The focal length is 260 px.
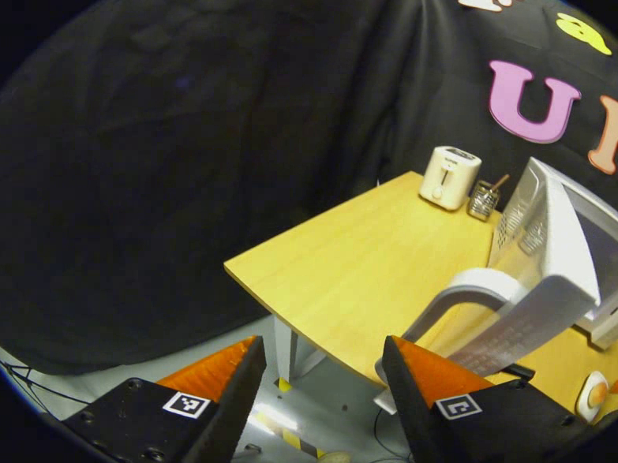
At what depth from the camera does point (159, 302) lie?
55.4 centimetres

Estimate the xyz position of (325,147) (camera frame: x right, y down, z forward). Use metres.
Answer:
(0.043, -0.270, 0.672)

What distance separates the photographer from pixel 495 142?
0.62 metres

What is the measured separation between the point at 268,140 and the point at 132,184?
1.031 ft

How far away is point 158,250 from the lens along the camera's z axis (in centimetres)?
47.8

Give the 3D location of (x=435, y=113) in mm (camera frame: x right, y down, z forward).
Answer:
(432, -475, 714)

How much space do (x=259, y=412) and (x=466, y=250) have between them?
895mm

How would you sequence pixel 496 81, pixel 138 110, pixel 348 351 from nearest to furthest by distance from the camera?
1. pixel 348 351
2. pixel 138 110
3. pixel 496 81

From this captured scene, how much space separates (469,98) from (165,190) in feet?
3.06

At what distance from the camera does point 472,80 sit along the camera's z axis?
1.852 ft

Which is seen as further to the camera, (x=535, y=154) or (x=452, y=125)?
(x=452, y=125)

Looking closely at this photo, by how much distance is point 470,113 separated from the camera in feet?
2.08

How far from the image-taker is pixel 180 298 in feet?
1.96

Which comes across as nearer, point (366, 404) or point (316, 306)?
point (316, 306)

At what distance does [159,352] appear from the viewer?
2.230ft

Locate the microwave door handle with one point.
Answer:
[451, 298]

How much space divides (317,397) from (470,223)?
84.8cm

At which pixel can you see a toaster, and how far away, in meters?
(450, 177), 0.552 meters

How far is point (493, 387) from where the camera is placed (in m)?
0.06
